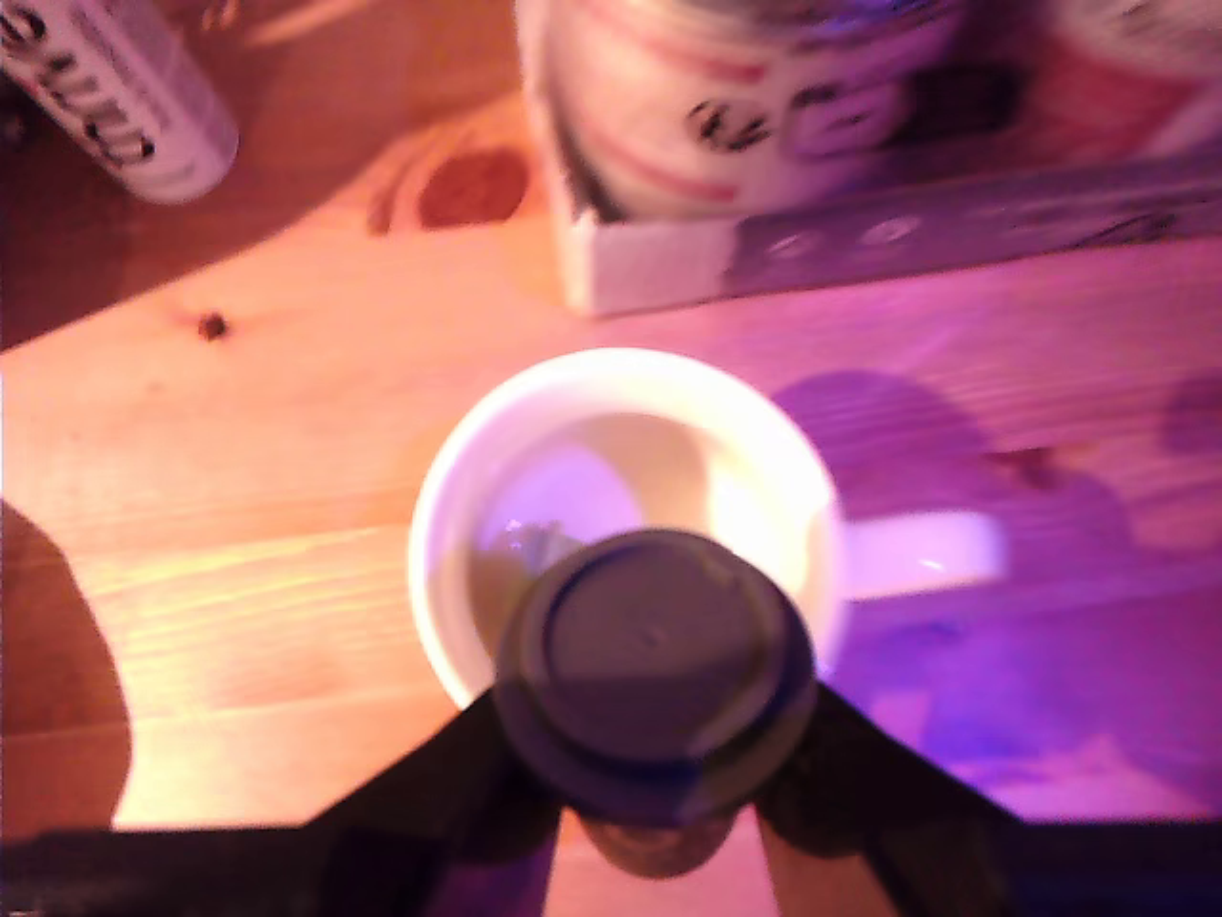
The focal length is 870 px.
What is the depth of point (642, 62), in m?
0.176
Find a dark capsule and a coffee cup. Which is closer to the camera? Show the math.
Dark capsule: at (657, 675), depth: about 8.1 cm
Coffee cup: at (611, 459), depth: about 20.7 cm
Comparison: 8.1 < 20.7
Closer: dark capsule
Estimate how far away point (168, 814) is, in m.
0.237
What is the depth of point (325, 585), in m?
0.251
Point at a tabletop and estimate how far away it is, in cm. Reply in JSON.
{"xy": [287, 499], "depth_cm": 25.7}
